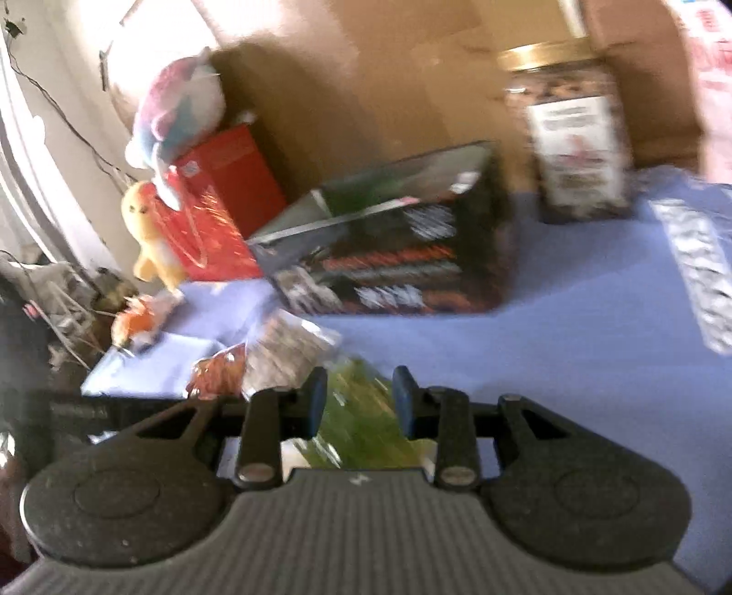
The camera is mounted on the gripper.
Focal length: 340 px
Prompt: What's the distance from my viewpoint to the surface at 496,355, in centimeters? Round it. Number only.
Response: 18

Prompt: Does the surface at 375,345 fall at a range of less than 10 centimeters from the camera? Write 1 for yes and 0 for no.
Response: 0

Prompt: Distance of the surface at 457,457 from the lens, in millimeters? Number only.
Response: 62

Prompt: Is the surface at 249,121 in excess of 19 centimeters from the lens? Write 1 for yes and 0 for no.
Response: 1

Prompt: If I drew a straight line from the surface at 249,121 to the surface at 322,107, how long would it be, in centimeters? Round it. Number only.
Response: 13

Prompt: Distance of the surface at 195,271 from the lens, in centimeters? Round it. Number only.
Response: 52

